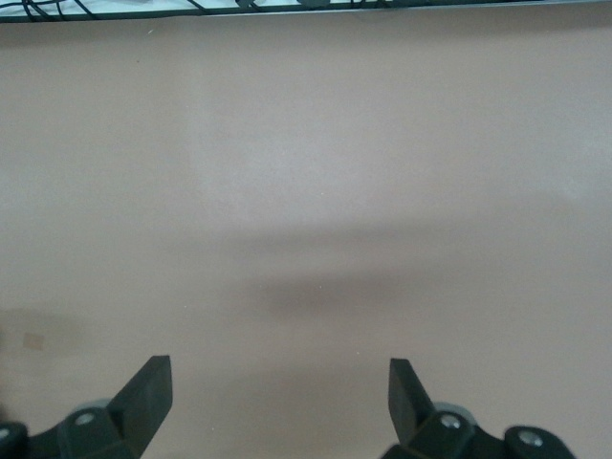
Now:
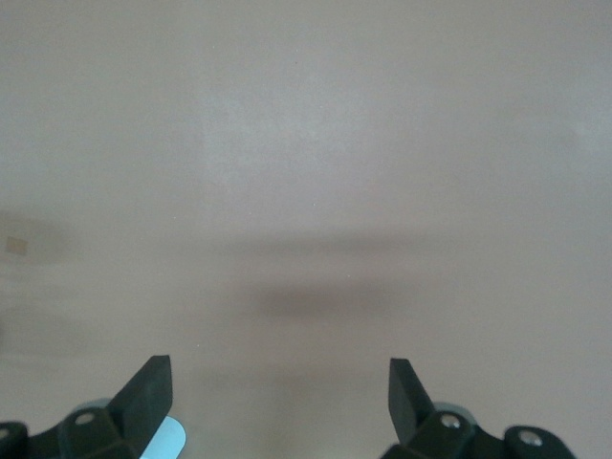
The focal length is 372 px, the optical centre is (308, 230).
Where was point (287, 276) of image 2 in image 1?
[298, 357]
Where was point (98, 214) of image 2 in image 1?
[111, 306]
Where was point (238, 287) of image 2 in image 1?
[251, 369]
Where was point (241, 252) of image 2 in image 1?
[252, 336]
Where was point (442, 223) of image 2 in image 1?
[447, 297]
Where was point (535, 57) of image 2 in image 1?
[527, 135]
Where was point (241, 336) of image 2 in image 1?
[255, 417]
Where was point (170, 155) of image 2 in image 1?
[179, 247]
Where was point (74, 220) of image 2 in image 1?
[88, 313]
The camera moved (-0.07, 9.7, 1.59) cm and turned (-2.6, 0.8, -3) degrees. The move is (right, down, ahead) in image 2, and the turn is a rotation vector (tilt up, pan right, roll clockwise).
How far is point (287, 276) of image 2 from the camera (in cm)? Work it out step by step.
In image 1: (298, 357)
Lens distortion: small
Without the rotation = (298, 357) rotated by (2.6, -0.8, 3) degrees = (287, 338)
Disparity in y = 338 - 276 = 62 px
Pixels from centre = 338 - 230 = 108 px
Depth = (focal length * move down - pixels from centre * move ahead) / disparity = (372 * 9.7 - 108 * 1.59) / 62 = (3608.4 - 171.72) / 62 = 3436.68 / 62 = 55.4 cm
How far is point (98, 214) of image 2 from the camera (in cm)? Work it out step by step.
In image 1: (111, 306)
Lens distortion: small
Without the rotation = (111, 306) rotated by (2.6, -0.8, 3) degrees = (103, 279)
Disparity in y = 279 - 214 = 65 px
Pixels from centre = 279 - 230 = 49 px
Depth = (focal length * move down - pixels from centre * move ahead) / disparity = (372 * 9.7 - 49 * 1.59) / 65 = (3608.4 - 77.91) / 65 = 3530.49 / 65 = 54.3 cm
